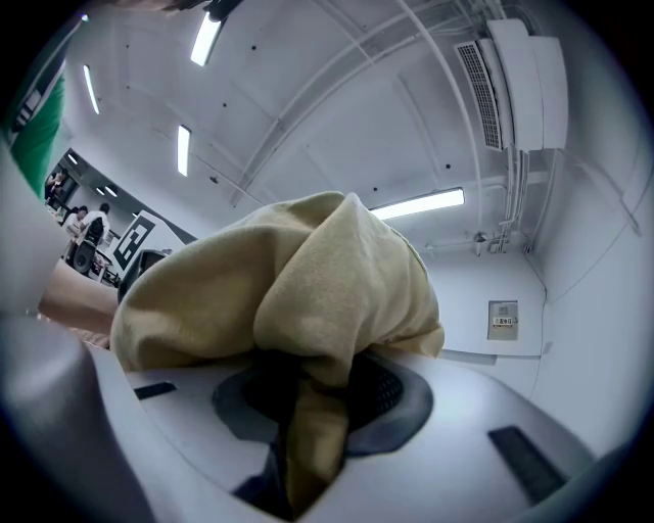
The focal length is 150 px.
A string stretched from point (x=198, y=305) to point (x=465, y=266) would measure 10 feet.
The actual distance between point (x=378, y=198) and point (x=466, y=295) is close to 7 feet.
Point (x=465, y=266) lies at roughly 7 feet from the camera.
